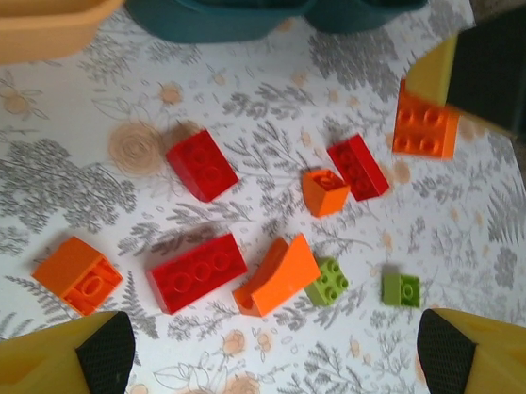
1. Say someone nudges the orange lego @ [77, 272] straight toward the middle of the picture. Would it slide right or left?
Right.
2. Answer true or false: in the wrist camera view, the gripper is to the right of the orange lego @ [77, 272].
True.
